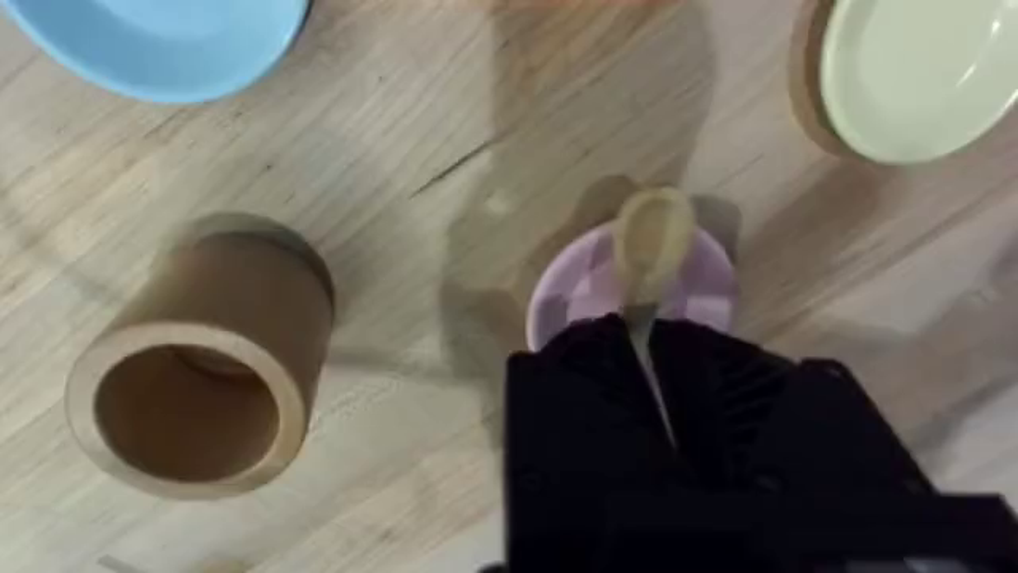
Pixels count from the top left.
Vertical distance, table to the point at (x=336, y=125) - 0.0 centimetres
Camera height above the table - 18.8 centimetres
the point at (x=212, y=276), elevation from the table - 3.4 centimetres
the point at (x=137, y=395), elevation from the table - 4.3 centimetres
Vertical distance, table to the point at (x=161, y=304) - 4.9 centimetres
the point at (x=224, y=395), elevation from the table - 2.0 centimetres
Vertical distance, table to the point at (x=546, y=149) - 0.0 centimetres
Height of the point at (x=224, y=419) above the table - 3.2 centimetres
